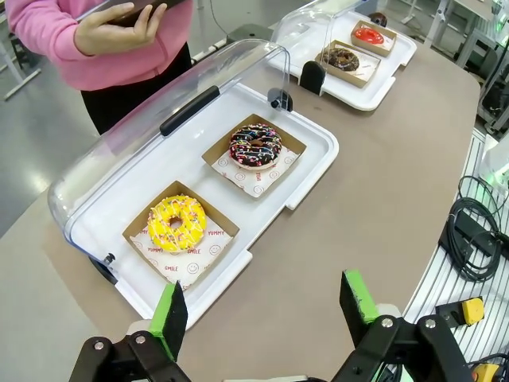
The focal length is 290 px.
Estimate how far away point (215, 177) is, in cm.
51.0
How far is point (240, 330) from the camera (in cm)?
39.0
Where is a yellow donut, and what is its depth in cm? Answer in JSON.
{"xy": [180, 239], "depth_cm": 42.0}
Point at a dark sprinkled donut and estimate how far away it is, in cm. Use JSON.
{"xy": [255, 143], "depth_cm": 50.8}
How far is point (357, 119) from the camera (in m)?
0.588
